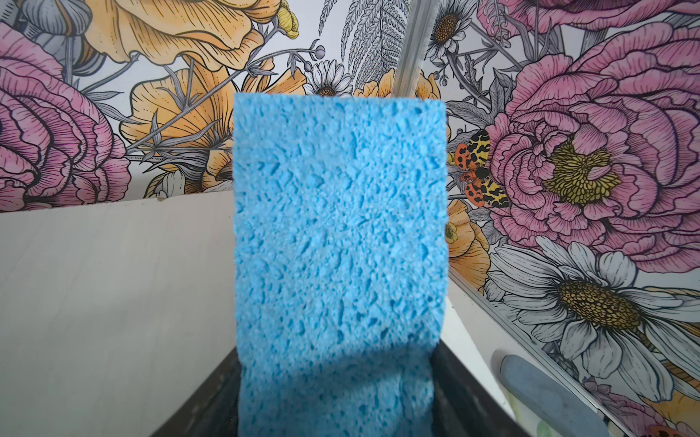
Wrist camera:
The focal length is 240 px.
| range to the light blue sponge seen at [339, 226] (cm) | 7.6 |
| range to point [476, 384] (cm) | 6.8 |
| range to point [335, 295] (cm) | 7.7 |
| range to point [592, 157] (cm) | 37.5 |
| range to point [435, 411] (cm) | 8.1 |
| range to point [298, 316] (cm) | 7.5 |
